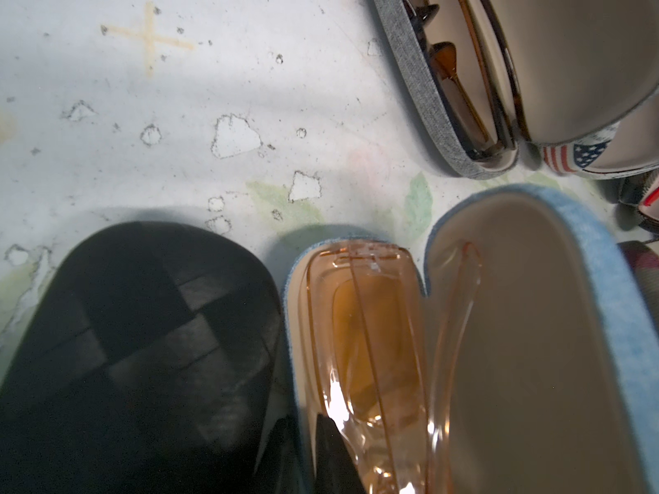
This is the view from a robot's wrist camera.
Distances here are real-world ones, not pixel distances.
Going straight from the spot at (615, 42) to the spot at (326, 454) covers 183 mm.
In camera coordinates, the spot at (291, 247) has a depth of 116 mm.
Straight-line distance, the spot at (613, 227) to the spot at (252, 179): 266 mm.
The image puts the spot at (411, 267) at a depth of 113 mm.
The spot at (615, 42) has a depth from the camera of 129 mm.
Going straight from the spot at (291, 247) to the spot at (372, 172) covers 57 mm.
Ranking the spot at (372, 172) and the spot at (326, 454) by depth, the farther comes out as the spot at (372, 172).
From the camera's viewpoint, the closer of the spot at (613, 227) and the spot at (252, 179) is the spot at (252, 179).
